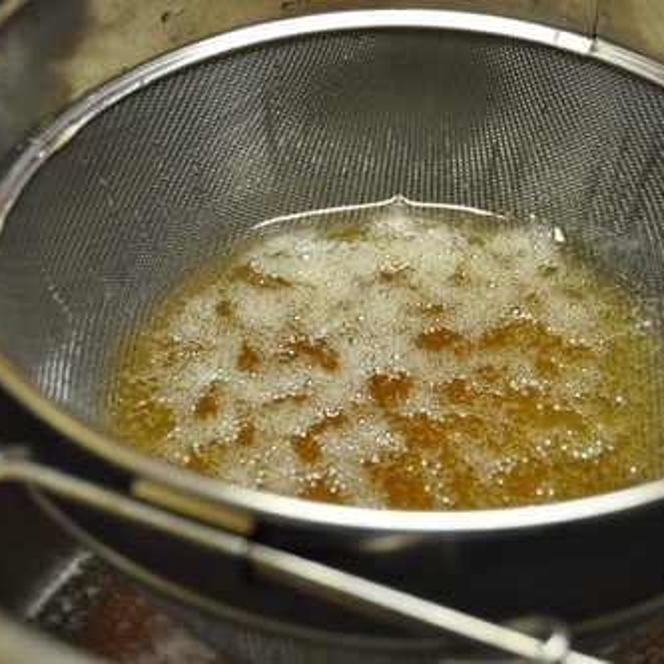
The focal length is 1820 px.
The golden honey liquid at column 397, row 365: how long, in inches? 5.5
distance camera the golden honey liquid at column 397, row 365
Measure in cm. 46.5
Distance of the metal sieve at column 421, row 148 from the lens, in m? 0.502
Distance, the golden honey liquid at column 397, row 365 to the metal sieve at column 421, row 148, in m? 0.070
